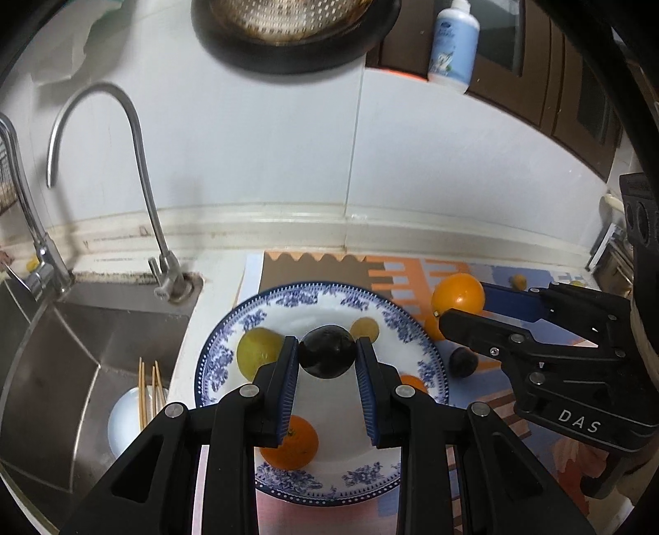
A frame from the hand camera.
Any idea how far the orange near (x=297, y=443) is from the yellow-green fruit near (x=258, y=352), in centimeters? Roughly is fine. 7
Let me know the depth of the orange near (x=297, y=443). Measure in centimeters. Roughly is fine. 14
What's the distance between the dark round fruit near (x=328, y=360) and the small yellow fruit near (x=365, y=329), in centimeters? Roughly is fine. 12
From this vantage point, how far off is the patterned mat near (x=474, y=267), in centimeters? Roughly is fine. 35
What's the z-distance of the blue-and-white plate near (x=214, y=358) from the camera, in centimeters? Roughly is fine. 20
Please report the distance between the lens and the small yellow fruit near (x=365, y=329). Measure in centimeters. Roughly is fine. 23
